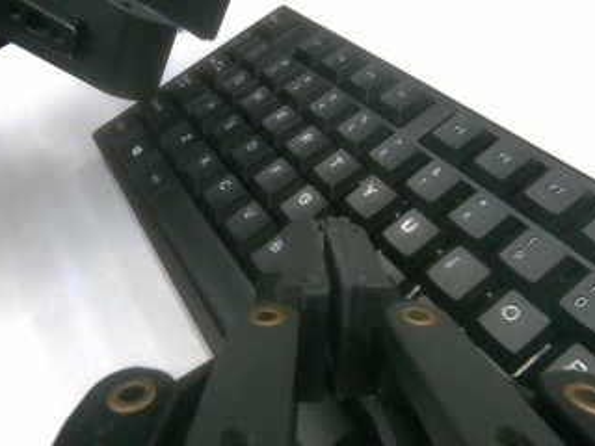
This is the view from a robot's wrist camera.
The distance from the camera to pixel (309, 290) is 2.9 inches.
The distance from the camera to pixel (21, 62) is 11.6 inches.
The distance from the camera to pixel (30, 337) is 6.5 inches.
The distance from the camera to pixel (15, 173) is 8.8 inches.
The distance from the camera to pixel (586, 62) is 7.2 inches.
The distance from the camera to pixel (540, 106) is 6.9 inches.
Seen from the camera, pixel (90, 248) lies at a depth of 7.2 inches.
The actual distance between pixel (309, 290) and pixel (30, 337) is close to 5.9 inches.
